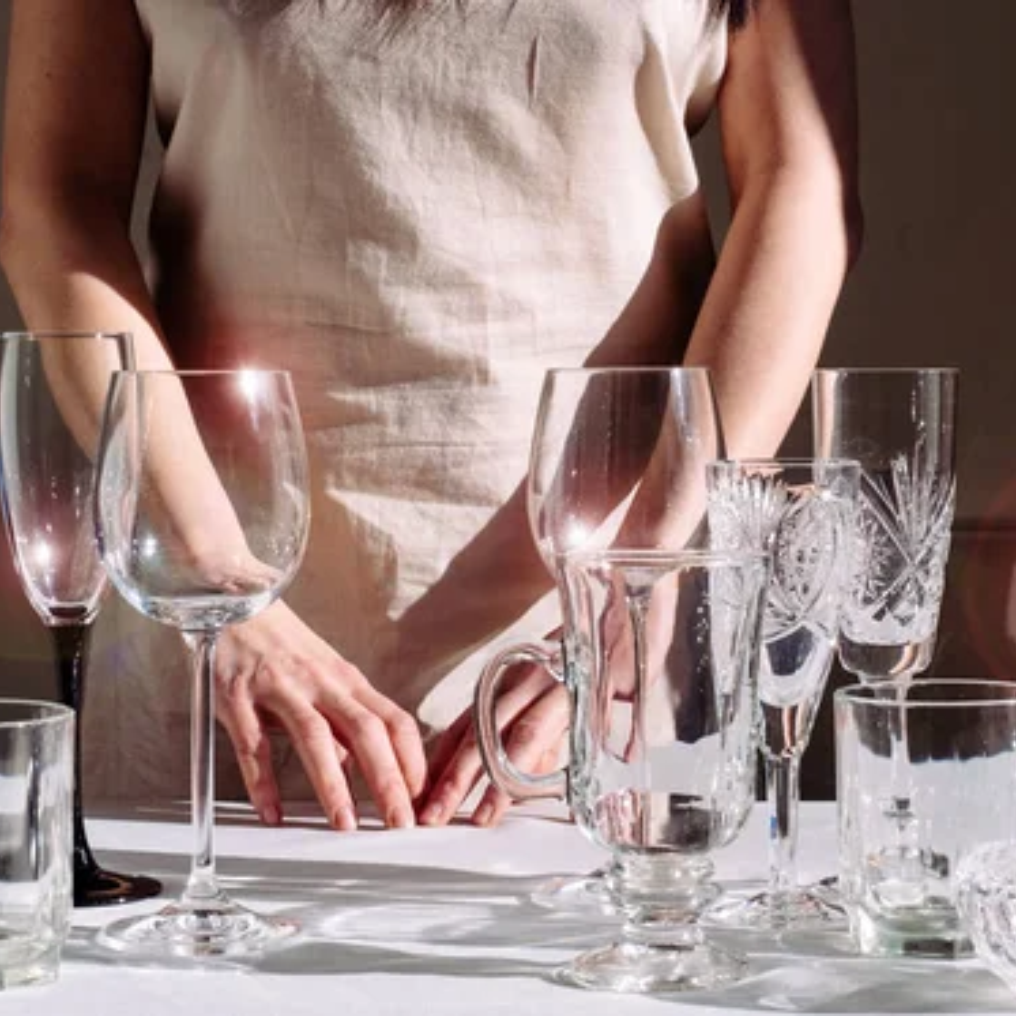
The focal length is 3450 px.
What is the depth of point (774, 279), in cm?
176.3
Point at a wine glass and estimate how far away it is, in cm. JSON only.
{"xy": [202, 573], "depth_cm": 126.4}
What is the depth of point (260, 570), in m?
1.278
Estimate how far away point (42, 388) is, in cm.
133.8
